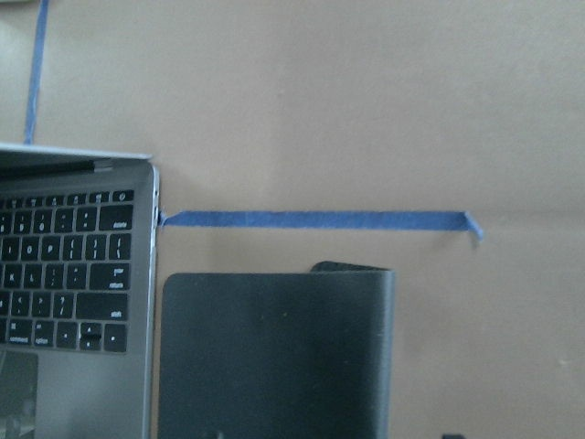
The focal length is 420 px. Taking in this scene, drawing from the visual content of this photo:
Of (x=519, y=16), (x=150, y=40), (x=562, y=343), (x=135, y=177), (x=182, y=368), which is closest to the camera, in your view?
(x=562, y=343)

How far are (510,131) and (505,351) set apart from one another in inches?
4.24

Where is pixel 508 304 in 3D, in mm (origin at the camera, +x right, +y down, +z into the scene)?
(103, 41, 202)

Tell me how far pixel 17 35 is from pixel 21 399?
27.5 centimetres

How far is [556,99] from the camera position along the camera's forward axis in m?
0.207

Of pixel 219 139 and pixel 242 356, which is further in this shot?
pixel 219 139

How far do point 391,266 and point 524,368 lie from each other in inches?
2.99

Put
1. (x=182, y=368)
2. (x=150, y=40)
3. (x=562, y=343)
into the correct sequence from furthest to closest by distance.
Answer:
(x=150, y=40) → (x=182, y=368) → (x=562, y=343)

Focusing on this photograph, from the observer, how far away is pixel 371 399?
0.683ft

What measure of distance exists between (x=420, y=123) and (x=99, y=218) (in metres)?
0.208

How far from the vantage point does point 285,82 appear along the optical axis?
0.836ft

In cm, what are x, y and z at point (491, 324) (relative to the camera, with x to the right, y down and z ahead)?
(9.5, 5.1, 20.3)

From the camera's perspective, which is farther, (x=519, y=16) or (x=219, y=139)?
(x=219, y=139)

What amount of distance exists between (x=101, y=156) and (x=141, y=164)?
0.078 feet

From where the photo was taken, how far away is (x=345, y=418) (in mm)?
213

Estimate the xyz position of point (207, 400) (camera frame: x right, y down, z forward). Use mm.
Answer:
(-50, 105, 243)

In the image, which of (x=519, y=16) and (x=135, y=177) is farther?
(x=135, y=177)

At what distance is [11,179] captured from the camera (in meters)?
0.307

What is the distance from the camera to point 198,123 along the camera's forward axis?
0.271 m

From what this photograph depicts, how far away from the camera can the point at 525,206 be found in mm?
205

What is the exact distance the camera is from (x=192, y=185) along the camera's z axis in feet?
0.875

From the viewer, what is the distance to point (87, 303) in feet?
0.888

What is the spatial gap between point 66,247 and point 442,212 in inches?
9.38
